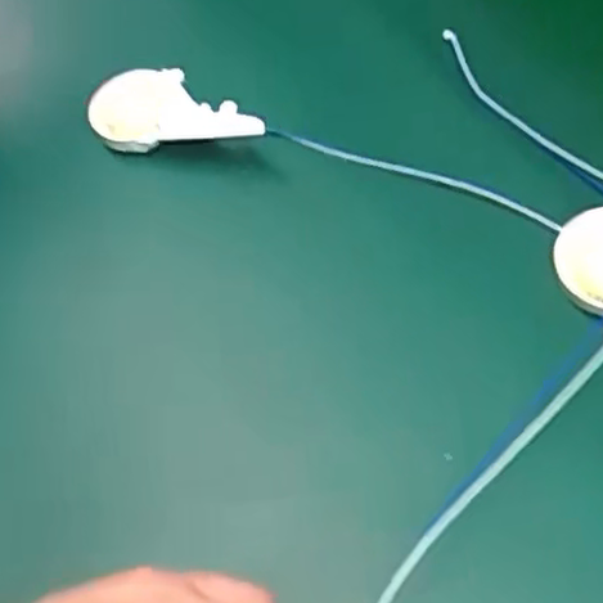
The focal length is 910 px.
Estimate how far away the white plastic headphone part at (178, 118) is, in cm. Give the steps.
Edges: (100, 139), (258, 118)
Actual size ≈ 7.7 cm
Size in the image = √((258 - 100)² + (139 - 118)²) = 159 px
Distance = focal length × actual size / size in the image = 910 × 7.7 / 159 = 44.1 cm
